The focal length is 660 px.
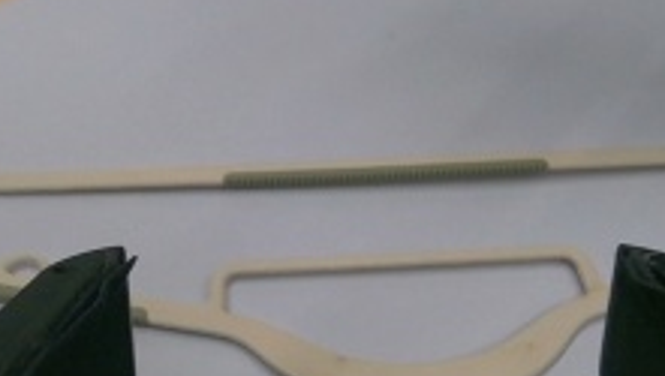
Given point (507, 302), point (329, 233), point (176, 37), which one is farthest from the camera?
point (176, 37)

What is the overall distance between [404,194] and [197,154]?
0.102 metres

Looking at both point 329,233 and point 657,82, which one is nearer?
point 329,233

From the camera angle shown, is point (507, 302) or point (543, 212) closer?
point (507, 302)

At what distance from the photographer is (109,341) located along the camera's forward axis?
82mm

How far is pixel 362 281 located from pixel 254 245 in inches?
1.94

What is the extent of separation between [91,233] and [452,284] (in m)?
0.155

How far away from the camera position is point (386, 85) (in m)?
0.364

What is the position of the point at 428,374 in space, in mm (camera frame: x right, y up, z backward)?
(34, -67, -232)

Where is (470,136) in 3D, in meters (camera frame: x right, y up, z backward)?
(0.069, 0.025, -0.334)

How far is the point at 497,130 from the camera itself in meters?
0.337

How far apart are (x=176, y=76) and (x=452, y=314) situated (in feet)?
0.680

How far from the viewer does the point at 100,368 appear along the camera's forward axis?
8.0 centimetres

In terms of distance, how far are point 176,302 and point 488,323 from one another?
0.400 ft

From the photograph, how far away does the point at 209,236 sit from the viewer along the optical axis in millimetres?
280

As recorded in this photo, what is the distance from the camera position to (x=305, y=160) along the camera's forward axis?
317mm

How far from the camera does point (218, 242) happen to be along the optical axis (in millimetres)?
278

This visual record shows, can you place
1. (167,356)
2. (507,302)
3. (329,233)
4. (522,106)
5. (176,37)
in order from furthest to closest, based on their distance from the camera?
1. (176,37)
2. (522,106)
3. (329,233)
4. (507,302)
5. (167,356)

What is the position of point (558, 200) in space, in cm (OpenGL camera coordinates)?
(10.2, -0.6, -30.2)

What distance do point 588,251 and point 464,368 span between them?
8.5 centimetres

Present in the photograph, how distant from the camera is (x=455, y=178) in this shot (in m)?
0.309

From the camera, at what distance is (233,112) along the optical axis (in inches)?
13.53

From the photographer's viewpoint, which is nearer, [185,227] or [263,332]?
[263,332]
